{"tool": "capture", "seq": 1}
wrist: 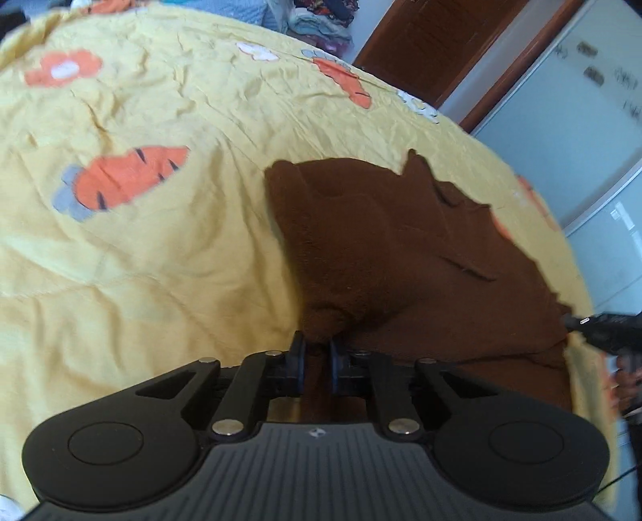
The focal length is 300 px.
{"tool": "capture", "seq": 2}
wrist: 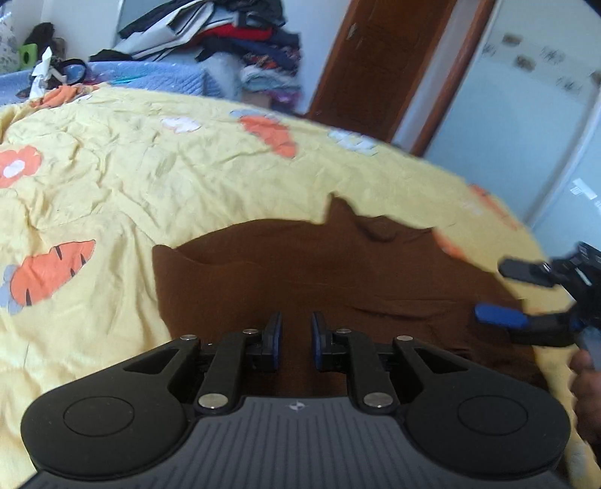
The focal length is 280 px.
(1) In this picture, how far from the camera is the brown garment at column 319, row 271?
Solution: 23.4 cm
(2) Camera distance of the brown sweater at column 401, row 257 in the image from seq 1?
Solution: 21.6 cm
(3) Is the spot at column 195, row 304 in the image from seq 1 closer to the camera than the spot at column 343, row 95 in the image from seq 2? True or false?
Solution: true
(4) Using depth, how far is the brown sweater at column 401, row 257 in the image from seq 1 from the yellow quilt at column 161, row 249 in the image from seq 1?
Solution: 16.2 cm
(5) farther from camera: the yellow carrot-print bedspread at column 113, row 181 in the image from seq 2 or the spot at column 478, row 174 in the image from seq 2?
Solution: the spot at column 478, row 174 in the image from seq 2
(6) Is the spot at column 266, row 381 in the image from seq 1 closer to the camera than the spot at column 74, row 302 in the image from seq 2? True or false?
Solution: true
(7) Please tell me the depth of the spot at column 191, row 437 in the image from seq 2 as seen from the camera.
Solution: 4.5 cm
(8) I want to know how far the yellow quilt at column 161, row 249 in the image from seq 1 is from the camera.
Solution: 14.8 cm
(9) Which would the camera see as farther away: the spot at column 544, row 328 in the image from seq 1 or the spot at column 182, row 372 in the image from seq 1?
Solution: the spot at column 544, row 328 in the image from seq 1
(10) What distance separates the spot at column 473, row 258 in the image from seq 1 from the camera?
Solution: 27.9 cm
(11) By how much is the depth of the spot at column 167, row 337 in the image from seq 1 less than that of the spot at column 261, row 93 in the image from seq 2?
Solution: 158.6 cm
